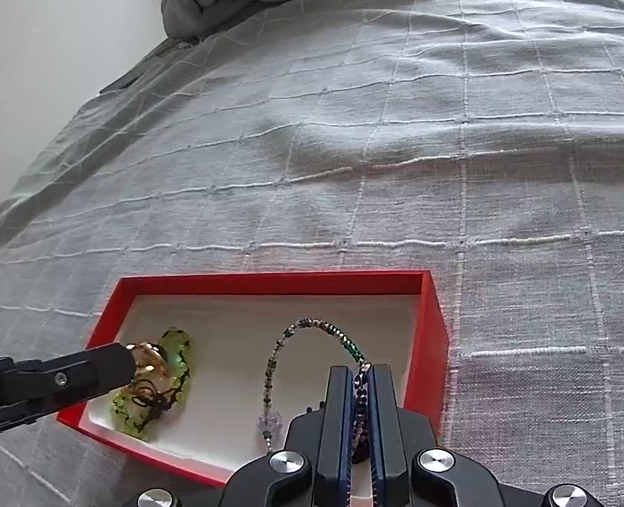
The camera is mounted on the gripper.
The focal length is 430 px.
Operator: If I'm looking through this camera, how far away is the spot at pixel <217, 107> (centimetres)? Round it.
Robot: 49 centimetres.
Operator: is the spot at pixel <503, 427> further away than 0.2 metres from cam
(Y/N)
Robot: N.
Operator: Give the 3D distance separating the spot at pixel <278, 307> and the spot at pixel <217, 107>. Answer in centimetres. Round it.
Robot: 38 centimetres.
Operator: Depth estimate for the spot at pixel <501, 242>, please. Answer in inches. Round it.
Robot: 9 inches.
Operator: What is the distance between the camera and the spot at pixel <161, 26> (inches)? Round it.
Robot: 67 inches.
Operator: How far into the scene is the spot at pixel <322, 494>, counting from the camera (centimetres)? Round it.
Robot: 7 centimetres.
